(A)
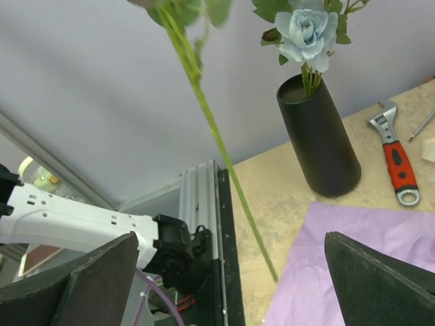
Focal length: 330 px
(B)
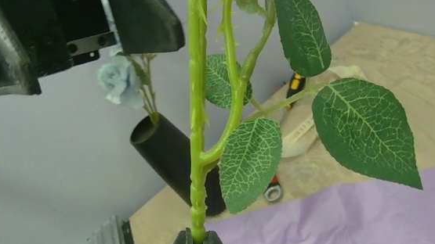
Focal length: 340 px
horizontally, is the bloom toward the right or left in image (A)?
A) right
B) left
A)

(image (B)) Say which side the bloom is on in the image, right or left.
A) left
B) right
A)

